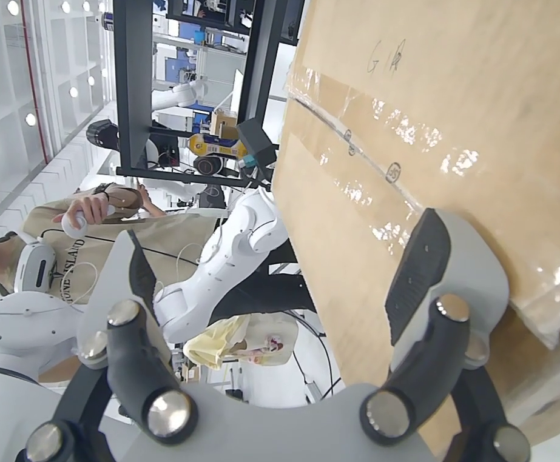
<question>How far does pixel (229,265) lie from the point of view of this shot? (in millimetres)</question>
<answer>547 mm from the camera.</answer>
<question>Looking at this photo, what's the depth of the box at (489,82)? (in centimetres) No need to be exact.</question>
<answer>Depth: 10 cm.</answer>
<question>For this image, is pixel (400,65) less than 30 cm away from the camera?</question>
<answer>Yes</answer>
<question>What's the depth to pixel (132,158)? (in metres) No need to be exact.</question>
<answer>Maybe 0.78 m.</answer>
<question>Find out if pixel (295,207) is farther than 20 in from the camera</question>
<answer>No</answer>
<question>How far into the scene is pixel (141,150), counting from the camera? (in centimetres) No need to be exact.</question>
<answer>I'd say 89 cm.</answer>
